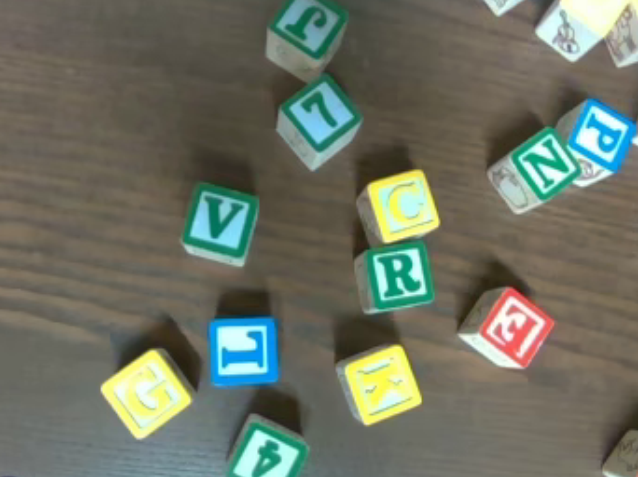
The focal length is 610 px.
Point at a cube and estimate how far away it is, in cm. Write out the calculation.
Pixel: (146, 390)
Opposite edges: (119, 414), (179, 369)
Size in pixels = sqrt((179 - 119)^2 + (414 - 369)^2) = 75 px
Actual size: about 3.3 cm
Distance from the camera = focal length * actual size / size in pixels = 610 * 3.3 / 75 = 26.8 cm
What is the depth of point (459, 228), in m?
0.326
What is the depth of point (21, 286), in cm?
29.5
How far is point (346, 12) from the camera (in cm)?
29.5
